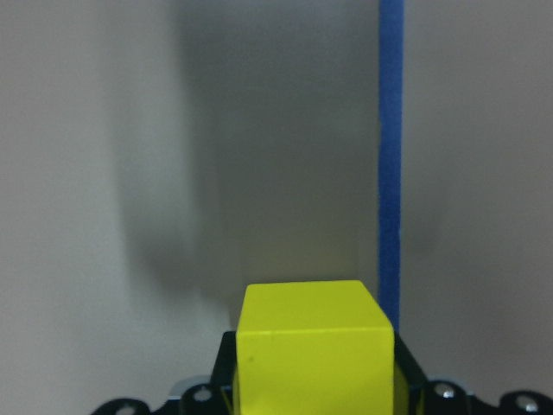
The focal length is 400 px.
- Is the gap between the camera and point column 393, row 43 smaller than 20 cm?
= yes
- Is point column 268, row 385 set back farther from the camera than point column 475, row 194?
= no
- Is point column 474, row 375 or is point column 114, row 402 the farther one from the camera?
= point column 474, row 375
- What distance is point column 222, row 229 from the camera at? Measure in cm. Digits only.
= 17
